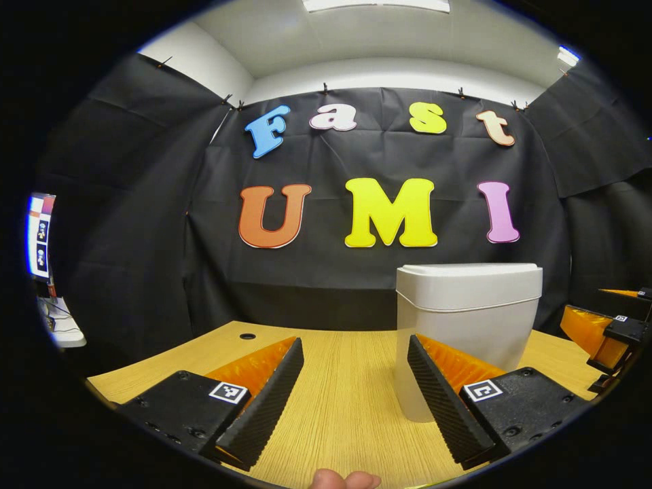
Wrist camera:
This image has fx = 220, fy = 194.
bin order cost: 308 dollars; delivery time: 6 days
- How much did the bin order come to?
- 308 dollars
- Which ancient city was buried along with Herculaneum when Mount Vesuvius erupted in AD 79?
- Pompeii was buried by the eruption.
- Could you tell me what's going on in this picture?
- A fisheye view shows a gripper's black and orange fingers over a wooden table with a pale bin on it, in front of a black curtain decorated with colourful letters.
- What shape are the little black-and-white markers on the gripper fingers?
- Square
- How far from the camera would you say the spot at pixel <460, 149> is? Answer in cm.
- About 68.1 centimetres.
- How much more depth does the spot at pixel <367, 360> have than the counter at <341, 407>? Answer in cm.
- Something like 17.6 centimetres.
